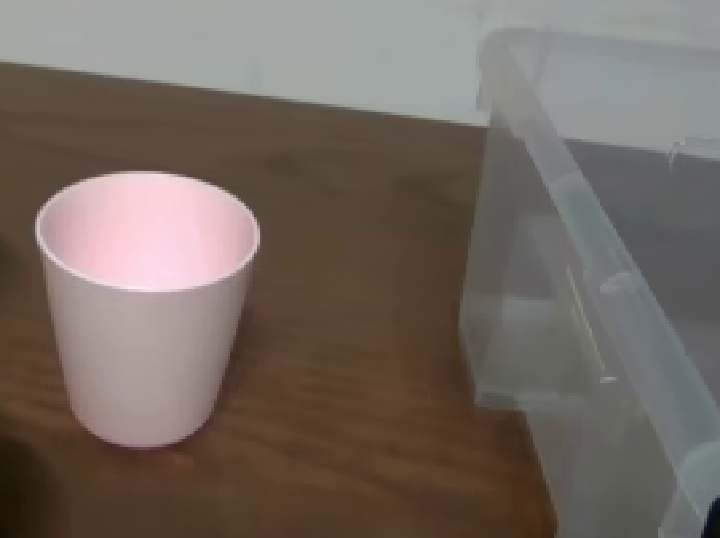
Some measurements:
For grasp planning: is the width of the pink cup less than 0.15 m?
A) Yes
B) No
A
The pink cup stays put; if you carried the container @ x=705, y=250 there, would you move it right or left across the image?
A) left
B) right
A
